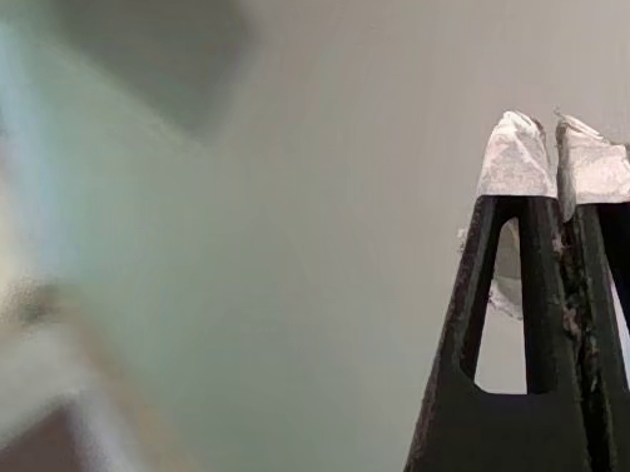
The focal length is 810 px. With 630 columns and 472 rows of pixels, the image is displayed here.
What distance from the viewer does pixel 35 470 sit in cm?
68.9

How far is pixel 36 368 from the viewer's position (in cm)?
67.2

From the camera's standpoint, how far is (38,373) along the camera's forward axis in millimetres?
671

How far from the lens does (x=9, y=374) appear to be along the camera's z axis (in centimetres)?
66.1

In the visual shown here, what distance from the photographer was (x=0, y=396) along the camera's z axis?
657 millimetres

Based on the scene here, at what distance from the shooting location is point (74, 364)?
68.4 centimetres

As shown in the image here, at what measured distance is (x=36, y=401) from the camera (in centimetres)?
67.1

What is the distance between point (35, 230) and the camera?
2.121ft
